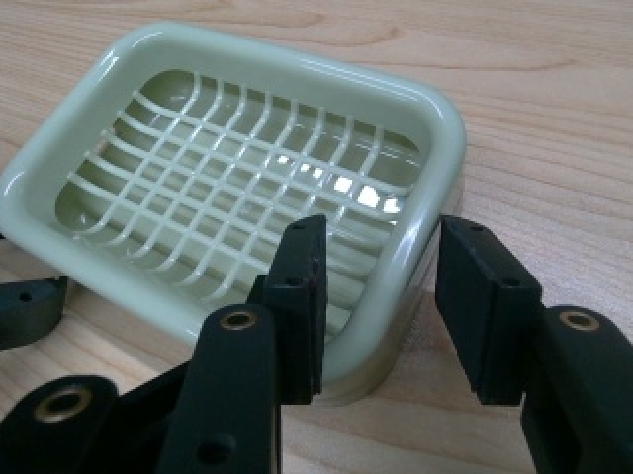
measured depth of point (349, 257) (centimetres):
11.0
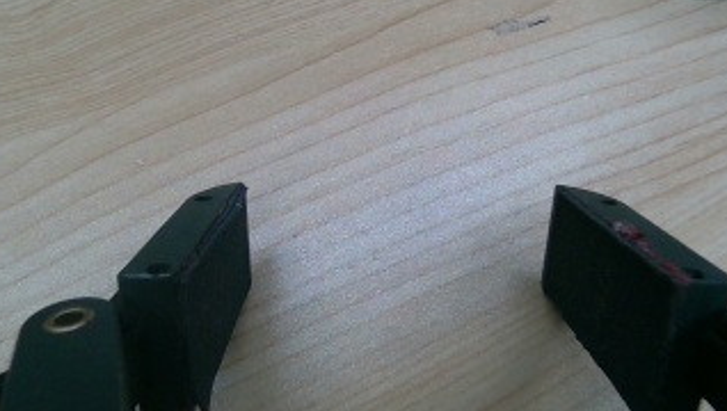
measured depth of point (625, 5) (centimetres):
15.1
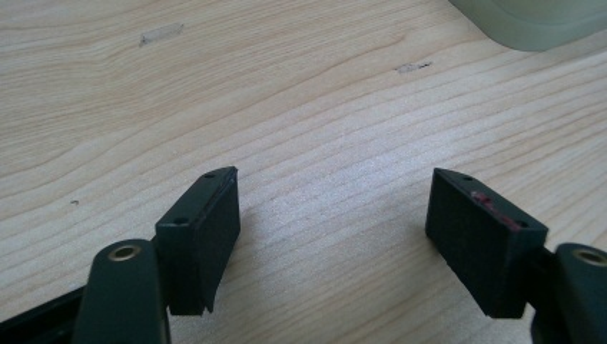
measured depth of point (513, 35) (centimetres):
14.9
